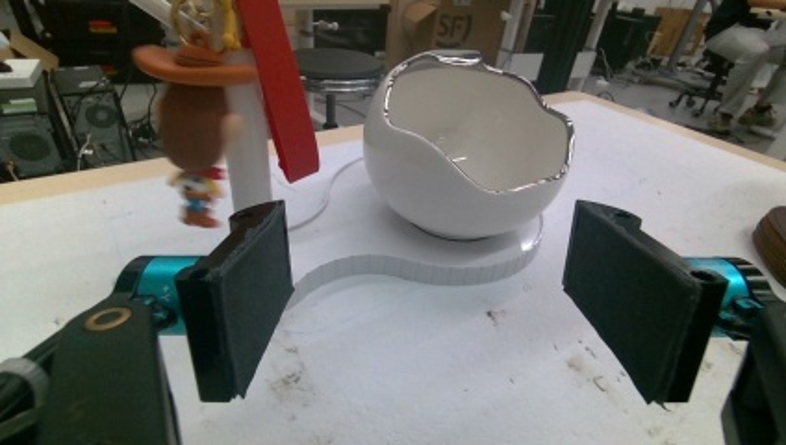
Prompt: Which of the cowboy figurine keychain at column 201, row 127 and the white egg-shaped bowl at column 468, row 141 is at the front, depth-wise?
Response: the cowboy figurine keychain

